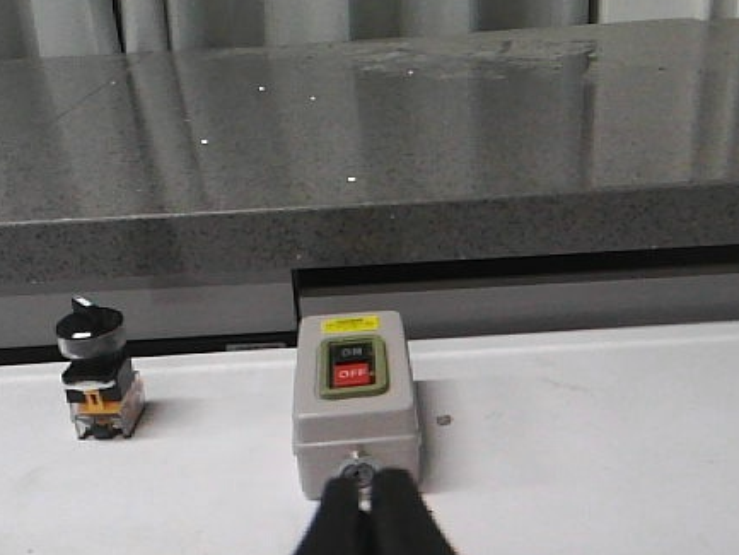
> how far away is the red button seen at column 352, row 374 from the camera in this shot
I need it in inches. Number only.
15.6
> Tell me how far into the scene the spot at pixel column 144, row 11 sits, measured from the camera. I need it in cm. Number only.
103.6
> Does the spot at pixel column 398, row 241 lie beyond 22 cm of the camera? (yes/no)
yes
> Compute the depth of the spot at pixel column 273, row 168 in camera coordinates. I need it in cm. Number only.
56.4
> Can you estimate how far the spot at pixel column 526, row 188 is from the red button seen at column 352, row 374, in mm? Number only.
172
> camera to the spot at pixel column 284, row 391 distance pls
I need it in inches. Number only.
19.2
